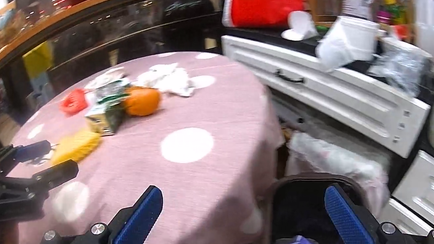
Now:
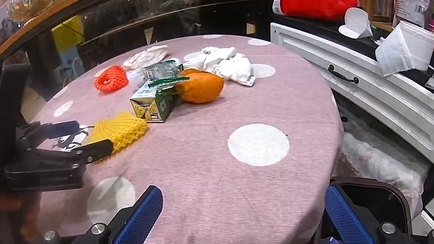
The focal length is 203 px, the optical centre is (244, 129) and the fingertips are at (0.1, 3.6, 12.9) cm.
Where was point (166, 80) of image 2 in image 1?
[112, 97]
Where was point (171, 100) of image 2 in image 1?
[120, 115]
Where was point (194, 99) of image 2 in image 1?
[138, 112]
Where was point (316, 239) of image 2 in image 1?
[267, 234]
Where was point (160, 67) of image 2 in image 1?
[110, 86]
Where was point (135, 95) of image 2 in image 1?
[89, 113]
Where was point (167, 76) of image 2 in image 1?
[113, 94]
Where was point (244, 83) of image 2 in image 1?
[182, 94]
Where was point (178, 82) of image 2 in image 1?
[122, 98]
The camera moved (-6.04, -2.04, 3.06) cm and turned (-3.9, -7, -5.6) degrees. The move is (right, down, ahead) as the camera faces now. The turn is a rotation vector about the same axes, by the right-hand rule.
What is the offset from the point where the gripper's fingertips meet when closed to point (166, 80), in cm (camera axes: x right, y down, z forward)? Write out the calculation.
Match in image 1: (112, 97)
Lens distortion: too large to triangulate
Depth ≈ 25.6 cm
Right of the camera ≈ -10.7 cm
Down from the camera ≈ -6.7 cm
Offset = (right, down, depth) - fingertips = (-10.7, -6.7, 25.6) - (0.1, 3.6, 12.9) = (-10.8, -10.3, 12.7) cm
Would the fingertips close on that exact spot? no
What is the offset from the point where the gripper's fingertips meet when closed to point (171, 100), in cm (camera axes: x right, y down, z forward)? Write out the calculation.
Match in image 1: (120, 115)
Lens distortion: too large to triangulate
Depth ≈ 29.0 cm
Right of the camera ≈ -11.1 cm
Down from the camera ≈ -4.4 cm
Offset = (right, down, depth) - fingertips = (-11.1, -4.4, 29.0) - (0.1, 3.6, 12.9) = (-11.2, -8.0, 16.1) cm
Would the fingertips close on that exact spot? no
